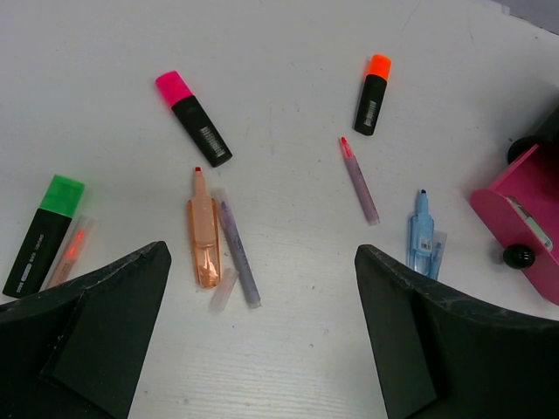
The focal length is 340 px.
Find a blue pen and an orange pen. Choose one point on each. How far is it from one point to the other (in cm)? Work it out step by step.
Blue pen: at (422, 224), depth ≈ 38.5 cm
Orange pen: at (203, 207), depth ≈ 32.3 cm
Difference in the image plane ≈ 23.5 cm
Depth difference = 38.5 - 32.3 = 6.2 cm
Straight-line distance = sqrt(difference in the image plane^2 + depth difference^2) = sqrt(23.5^2 + 6.2^2) = 24.3 cm
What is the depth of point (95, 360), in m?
0.091
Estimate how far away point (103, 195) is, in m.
0.314
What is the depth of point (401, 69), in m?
0.445
